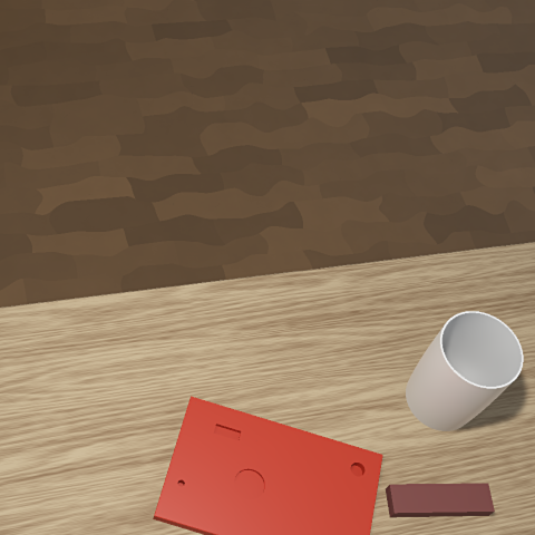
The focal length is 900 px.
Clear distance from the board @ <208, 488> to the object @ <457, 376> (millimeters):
55 millimeters
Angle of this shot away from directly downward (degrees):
34 deg
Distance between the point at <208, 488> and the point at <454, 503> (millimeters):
211 millimeters
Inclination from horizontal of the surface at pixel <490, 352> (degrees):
89 deg
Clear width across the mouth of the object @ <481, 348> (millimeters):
69 millimeters
